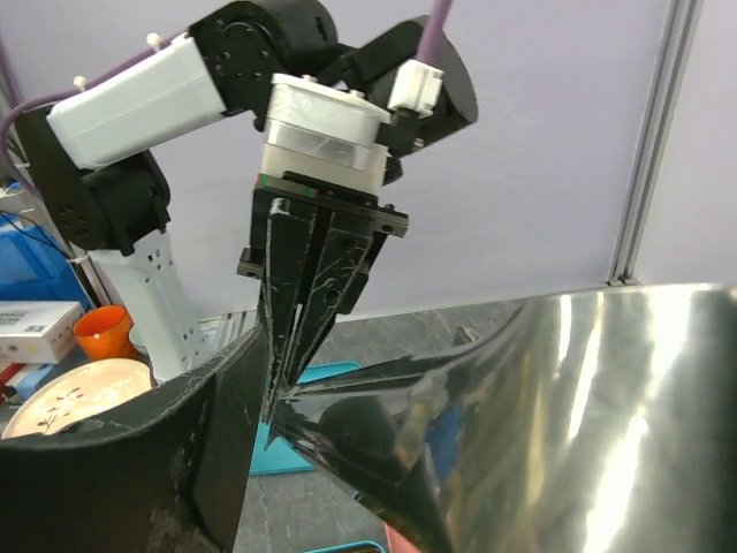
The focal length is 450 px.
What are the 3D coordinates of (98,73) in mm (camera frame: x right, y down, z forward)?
(-395, -302, 656)

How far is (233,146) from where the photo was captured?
28.83 inches

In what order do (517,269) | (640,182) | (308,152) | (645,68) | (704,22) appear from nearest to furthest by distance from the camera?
(308,152)
(704,22)
(645,68)
(640,182)
(517,269)

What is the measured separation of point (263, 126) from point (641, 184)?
763 millimetres

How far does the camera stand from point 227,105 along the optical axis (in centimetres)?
29.5

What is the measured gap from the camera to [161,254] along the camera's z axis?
471 millimetres

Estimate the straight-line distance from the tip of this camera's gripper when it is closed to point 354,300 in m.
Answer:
0.138

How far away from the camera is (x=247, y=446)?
122 mm

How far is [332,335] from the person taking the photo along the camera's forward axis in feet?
2.694

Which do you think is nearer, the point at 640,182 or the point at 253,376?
the point at 253,376

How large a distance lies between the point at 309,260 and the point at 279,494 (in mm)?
445

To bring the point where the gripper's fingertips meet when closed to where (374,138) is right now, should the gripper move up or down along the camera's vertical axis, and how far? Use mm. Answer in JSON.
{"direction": "up", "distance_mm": 76}

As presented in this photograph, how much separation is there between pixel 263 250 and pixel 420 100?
139 millimetres

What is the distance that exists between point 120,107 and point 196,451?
13.16 inches

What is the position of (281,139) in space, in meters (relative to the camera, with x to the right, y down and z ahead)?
(-0.035, -0.057, 0.185)

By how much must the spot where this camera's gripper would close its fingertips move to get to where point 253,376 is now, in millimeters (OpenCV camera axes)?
(-31, 8, -19)

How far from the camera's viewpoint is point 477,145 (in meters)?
0.763

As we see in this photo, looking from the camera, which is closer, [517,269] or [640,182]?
[640,182]

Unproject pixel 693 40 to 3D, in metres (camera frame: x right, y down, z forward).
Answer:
(0.488, -0.353, 0.665)

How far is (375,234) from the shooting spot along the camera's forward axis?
0.825 feet

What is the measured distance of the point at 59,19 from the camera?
0.617 metres

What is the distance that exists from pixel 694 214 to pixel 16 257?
118.6 centimetres

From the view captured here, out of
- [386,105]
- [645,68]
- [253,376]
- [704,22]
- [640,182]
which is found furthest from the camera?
[640,182]

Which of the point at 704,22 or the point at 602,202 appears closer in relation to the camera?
the point at 704,22

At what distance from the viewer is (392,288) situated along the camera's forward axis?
0.909 meters

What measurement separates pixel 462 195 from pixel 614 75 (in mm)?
301

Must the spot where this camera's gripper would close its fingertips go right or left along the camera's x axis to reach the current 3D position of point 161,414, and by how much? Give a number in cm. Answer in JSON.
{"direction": "left", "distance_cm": 3.5}
